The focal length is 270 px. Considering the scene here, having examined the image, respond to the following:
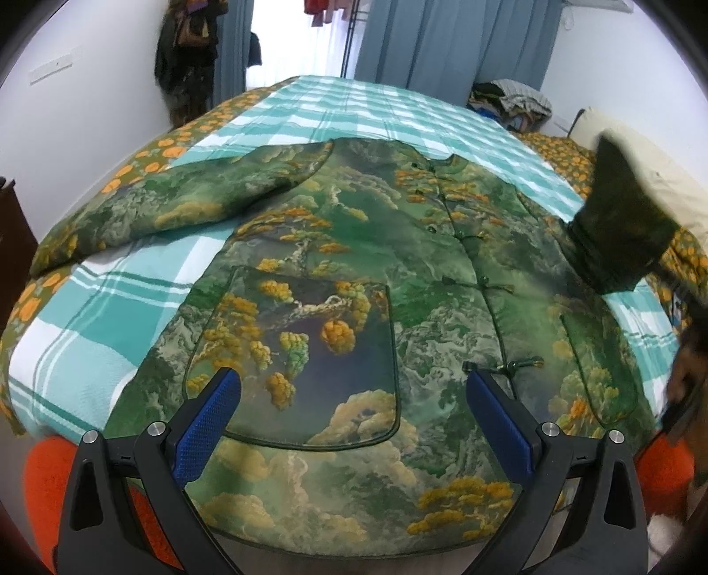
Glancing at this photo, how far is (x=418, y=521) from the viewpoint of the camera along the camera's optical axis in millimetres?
117

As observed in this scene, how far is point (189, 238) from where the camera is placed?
28.1 centimetres

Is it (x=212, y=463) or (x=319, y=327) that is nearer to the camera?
(x=212, y=463)

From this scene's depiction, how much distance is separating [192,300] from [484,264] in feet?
0.98

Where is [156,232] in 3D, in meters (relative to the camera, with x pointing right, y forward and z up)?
(-0.239, 0.267, 0.074)

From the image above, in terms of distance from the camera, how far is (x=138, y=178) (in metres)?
0.35

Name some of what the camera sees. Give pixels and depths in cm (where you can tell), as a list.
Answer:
- pocket (310,354): 18.5 cm
- teal checked blanket (376,111): 80.3 cm
- bed (102,319)

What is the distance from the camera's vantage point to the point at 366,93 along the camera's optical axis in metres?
1.03

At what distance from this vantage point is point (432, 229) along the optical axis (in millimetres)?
326

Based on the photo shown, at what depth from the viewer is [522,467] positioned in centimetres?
5.4

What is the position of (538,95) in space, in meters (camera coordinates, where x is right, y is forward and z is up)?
(1.664, 1.512, 1.759)

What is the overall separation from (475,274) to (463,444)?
0.596ft

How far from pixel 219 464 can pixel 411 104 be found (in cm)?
141.1

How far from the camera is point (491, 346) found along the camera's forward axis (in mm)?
206

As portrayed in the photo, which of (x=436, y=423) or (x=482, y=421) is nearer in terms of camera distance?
(x=482, y=421)

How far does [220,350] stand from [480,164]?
760 mm

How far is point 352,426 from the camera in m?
0.15

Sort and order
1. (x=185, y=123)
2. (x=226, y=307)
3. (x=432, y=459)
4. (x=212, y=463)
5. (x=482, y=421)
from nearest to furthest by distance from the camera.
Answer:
(x=482, y=421)
(x=212, y=463)
(x=432, y=459)
(x=226, y=307)
(x=185, y=123)
